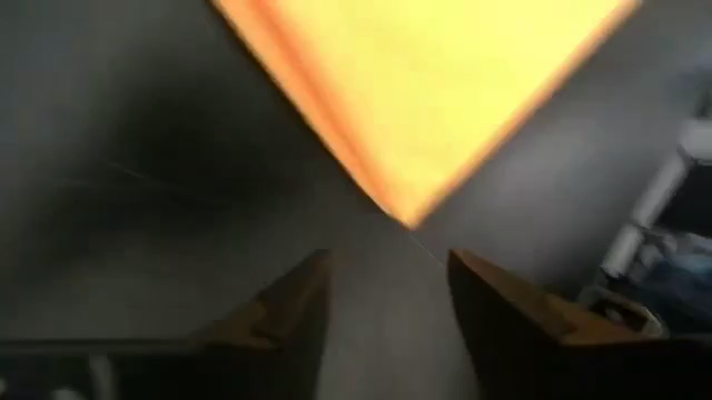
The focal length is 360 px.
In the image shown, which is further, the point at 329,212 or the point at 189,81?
the point at 329,212

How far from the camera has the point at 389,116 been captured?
156mm

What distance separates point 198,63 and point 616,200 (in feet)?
0.955

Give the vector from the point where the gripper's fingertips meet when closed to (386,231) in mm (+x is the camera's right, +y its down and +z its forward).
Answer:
(3, -6, 63)

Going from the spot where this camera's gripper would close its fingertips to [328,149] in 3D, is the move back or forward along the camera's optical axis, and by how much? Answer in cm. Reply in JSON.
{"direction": "forward", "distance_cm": 3.9}

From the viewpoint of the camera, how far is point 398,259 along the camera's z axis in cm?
18.0

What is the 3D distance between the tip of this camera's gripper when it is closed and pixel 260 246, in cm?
6.1

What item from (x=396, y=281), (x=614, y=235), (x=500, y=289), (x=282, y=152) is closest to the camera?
(x=500, y=289)

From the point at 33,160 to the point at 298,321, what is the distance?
9.8 centimetres

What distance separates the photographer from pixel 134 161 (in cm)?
11.7

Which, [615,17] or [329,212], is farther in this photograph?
[615,17]

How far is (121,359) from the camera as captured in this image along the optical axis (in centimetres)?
3.6

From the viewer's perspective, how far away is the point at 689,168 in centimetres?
29.3

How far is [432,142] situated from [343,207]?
0.053m

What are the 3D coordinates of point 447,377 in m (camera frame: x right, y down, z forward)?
(0.055, 0.109, 0.224)

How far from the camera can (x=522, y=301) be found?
7.1cm

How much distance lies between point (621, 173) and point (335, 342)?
238 millimetres

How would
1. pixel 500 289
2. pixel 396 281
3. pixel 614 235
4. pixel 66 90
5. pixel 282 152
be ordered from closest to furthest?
pixel 500 289 < pixel 66 90 < pixel 282 152 < pixel 396 281 < pixel 614 235

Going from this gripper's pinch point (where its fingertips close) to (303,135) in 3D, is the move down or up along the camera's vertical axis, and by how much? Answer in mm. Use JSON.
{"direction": "up", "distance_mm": 46}

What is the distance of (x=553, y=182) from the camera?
0.225 meters

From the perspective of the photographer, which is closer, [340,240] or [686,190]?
[340,240]

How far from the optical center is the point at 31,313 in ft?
0.375

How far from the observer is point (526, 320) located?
66mm

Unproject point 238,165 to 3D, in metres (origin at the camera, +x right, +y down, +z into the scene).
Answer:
(-0.044, -0.014, 0.133)

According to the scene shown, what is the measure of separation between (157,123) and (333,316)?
109mm

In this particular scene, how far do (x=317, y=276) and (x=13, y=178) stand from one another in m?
0.096

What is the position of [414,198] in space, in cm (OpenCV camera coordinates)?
(2.6, -0.2, 17.1)
